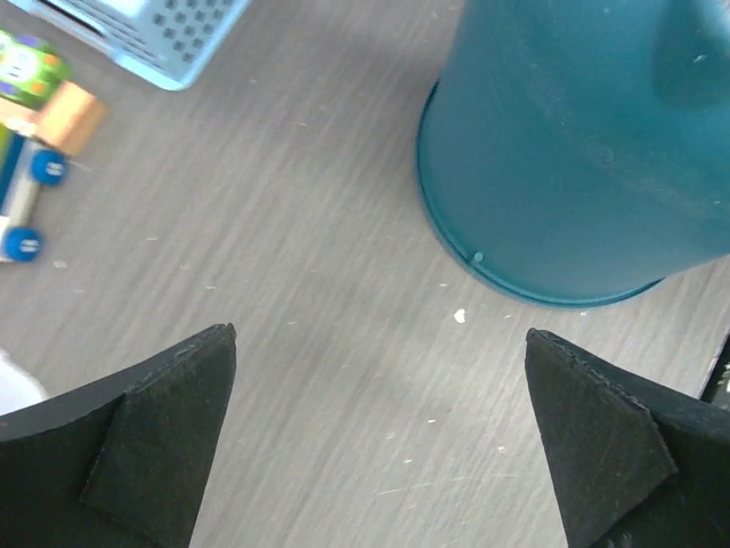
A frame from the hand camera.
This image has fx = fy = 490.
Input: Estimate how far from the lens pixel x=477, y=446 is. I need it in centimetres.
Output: 36.7 cm or so.
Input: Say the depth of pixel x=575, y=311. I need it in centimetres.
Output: Approximately 37.8 cm.
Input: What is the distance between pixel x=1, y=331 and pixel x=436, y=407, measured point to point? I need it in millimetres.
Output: Roughly 345 mm.
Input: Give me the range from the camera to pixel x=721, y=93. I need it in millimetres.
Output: It's roughly 132 mm from the lens.
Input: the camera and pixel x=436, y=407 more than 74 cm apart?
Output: Nope.
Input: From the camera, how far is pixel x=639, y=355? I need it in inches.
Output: 14.6 in, roughly.
